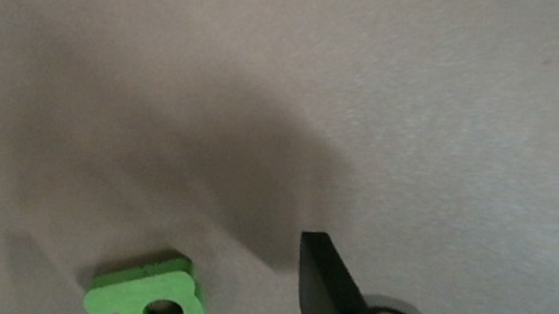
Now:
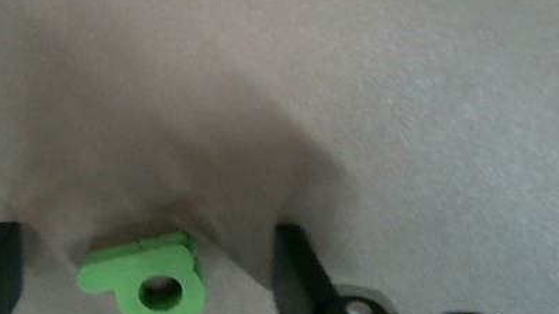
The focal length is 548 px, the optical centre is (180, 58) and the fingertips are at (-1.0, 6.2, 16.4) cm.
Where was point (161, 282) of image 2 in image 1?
[164, 305]
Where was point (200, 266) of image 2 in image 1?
[201, 291]
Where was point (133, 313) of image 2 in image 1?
out of view
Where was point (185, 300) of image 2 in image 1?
out of view
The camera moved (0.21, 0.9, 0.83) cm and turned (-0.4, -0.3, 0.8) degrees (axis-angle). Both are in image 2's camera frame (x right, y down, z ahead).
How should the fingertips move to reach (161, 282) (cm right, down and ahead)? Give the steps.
In image 1: (164, 305)
Lens distortion: small
Corrected for the turn = (164, 305) rotated by (0.4, 0.3, -0.8) degrees = (170, 301)
Disparity in y = 301 - 282 = 19 px
Pixels from centre = 301 - 58 = 243 px
Depth = (focal length * move down - pixels from centre * move ahead) / disparity = (548 * 0.9 - 243 * 0.83) / 19 = (493.2 - 201.69) / 19 = 291.51 / 19 = 15.3 cm
Right of the camera = (x - centre x) * depth / focal length = (161 - 180) * 15.3 / 548 = -0.5 cm
Down from the camera = (y - centre y) * depth / focal length = (282 - 58) * 15.3 / 548 = 6.3 cm
From the fingertips = (right, down, depth) - fingertips = (-0.5, 6.3, 15.3) - (-1.0, 6.2, 16.4) = (0.5, 0.1, -1.1) cm
Between the fingers? yes
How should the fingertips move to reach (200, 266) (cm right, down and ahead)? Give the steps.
In image 1: (201, 291)
Lens distortion: small
Corrected for the turn = (201, 291) rotated by (0.4, 0.3, -0.8) degrees = (207, 286)
Disparity in y = 286 - 266 = 20 px
Pixels from centre = 286 - 58 = 228 px
Depth = (focal length * move down - pixels from centre * move ahead) / disparity = (548 * 0.9 - 228 * 0.83) / 20 = (493.2 - 189.24) / 20 = 303.96 / 20 = 15.2 cm
Right of the camera = (x - centre x) * depth / focal length = (200 - 180) * 15.2 / 548 = 0.6 cm
Down from the camera = (y - centre y) * depth / focal length = (266 - 58) * 15.2 / 548 = 5.8 cm
From the fingertips = (right, down, depth) - fingertips = (0.6, 5.8, 15.2) - (-1.0, 6.2, 16.4) = (1.6, -0.4, -1.2) cm
Between the fingers? yes
